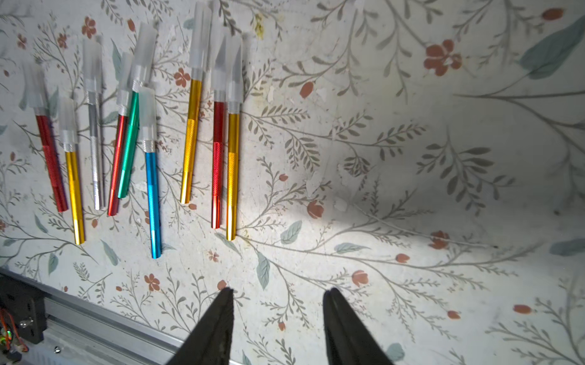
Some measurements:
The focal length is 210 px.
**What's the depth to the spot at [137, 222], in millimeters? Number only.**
198

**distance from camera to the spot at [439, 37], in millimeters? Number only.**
125

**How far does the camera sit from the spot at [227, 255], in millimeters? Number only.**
181

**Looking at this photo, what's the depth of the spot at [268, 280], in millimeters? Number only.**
176

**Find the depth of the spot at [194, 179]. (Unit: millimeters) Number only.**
177

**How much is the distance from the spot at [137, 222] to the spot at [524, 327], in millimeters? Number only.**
304

